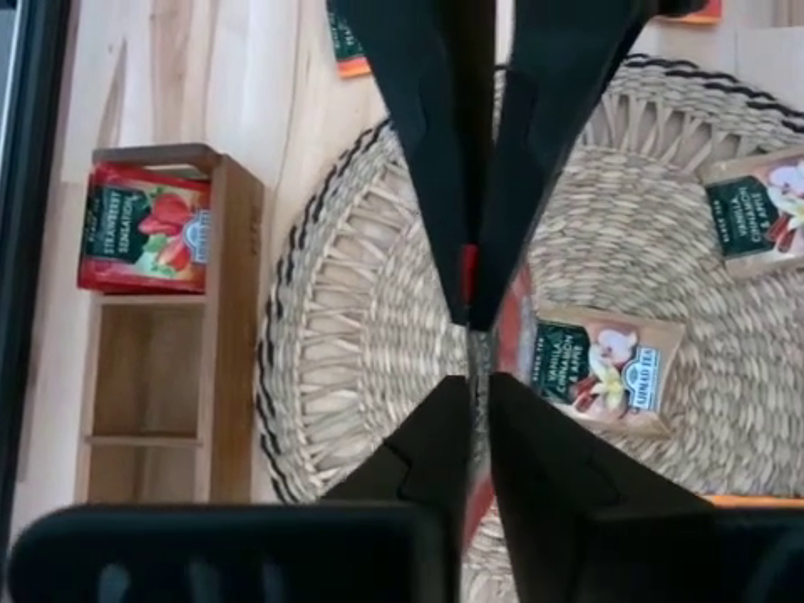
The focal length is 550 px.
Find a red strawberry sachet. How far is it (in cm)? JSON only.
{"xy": [146, 206], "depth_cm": 30.0}
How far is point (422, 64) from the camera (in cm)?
9.5
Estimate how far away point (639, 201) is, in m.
0.311
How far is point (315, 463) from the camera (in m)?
0.318
